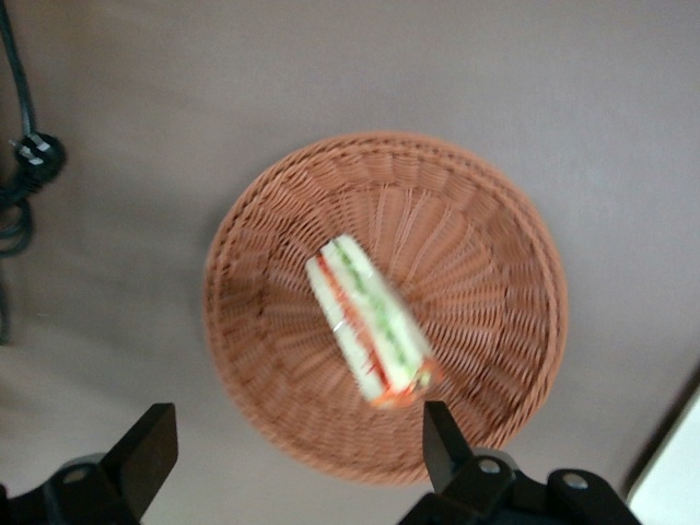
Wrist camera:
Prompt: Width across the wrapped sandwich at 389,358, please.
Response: approximately 55 millimeters

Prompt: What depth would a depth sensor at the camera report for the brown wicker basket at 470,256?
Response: approximately 360 millimeters

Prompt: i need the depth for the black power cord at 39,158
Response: approximately 381 millimeters

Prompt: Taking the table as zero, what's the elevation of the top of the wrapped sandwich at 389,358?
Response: approximately 133 millimeters

